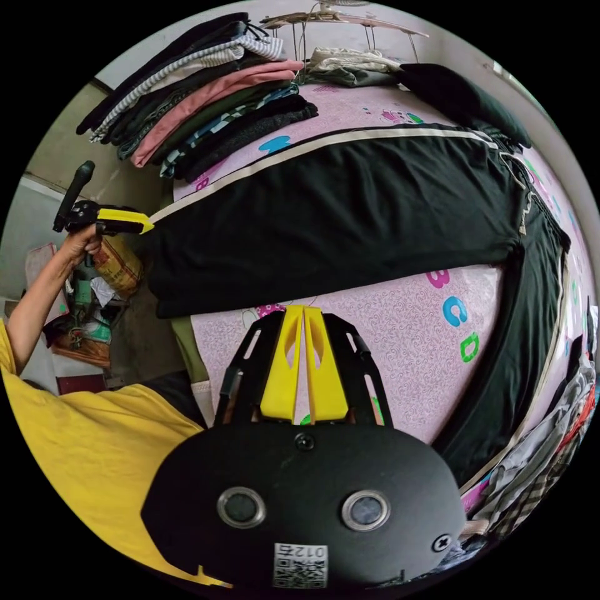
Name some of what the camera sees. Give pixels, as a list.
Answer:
- bed [387, 350]

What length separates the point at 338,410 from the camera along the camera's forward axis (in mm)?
59

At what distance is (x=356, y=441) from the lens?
0.142 feet

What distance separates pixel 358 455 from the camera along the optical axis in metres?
0.04

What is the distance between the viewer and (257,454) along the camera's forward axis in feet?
0.13

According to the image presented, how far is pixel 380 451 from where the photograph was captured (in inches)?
1.56
